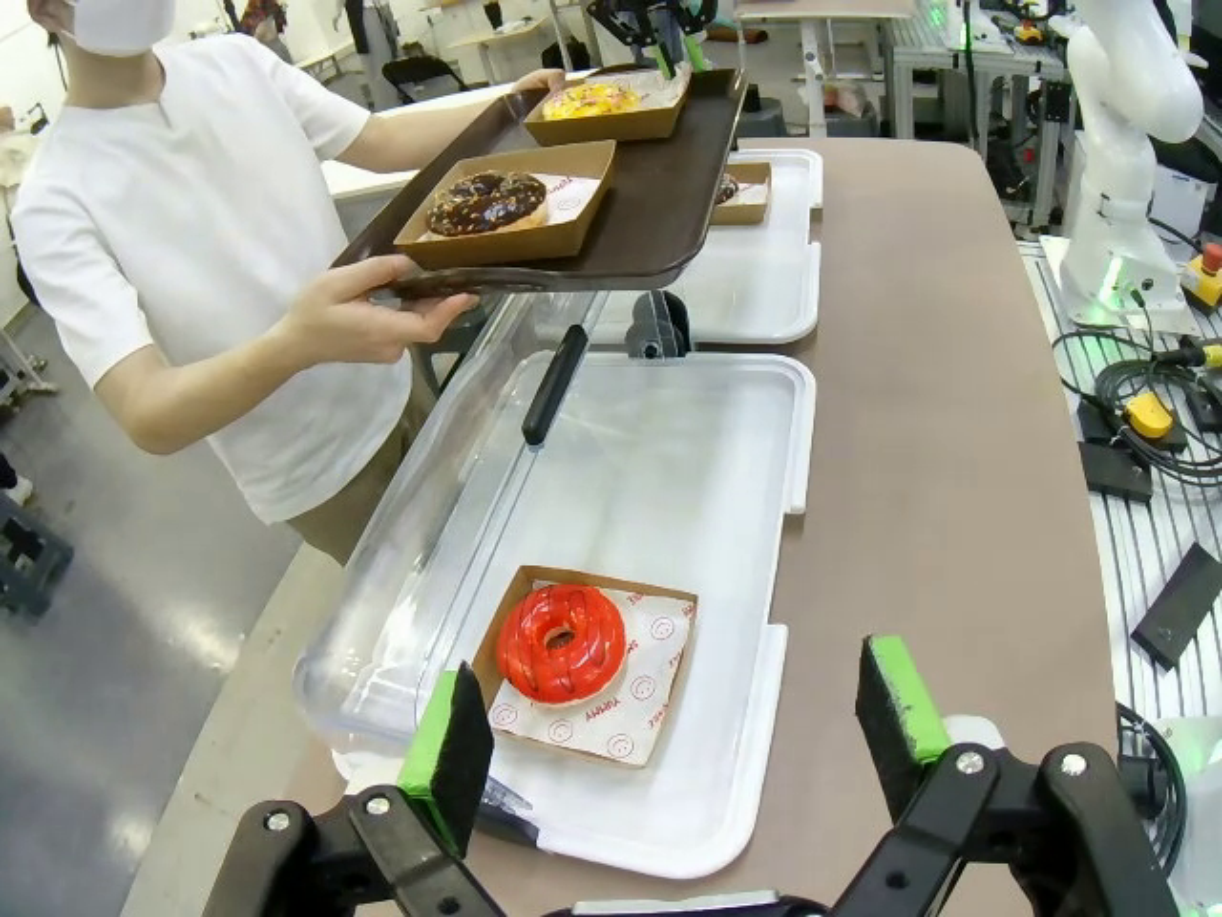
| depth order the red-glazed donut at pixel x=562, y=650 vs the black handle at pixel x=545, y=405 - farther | the red-glazed donut |
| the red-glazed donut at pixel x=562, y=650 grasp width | 9 centimeters |
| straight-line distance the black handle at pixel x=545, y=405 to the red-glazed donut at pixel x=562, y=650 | 18 centimeters |
